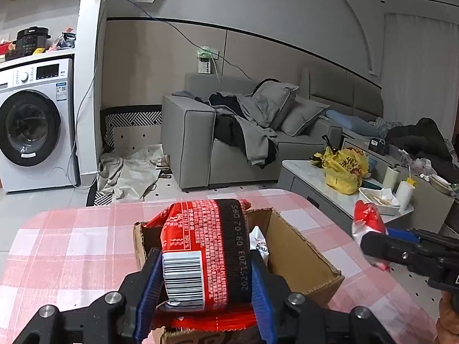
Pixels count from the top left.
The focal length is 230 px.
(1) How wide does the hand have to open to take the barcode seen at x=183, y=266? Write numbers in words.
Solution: two centimetres
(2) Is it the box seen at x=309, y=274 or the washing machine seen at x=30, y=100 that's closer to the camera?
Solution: the box
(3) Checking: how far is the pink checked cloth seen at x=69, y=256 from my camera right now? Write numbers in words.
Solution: forty-two centimetres
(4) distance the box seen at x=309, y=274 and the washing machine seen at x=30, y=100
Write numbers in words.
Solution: one hundred ninety-seven centimetres
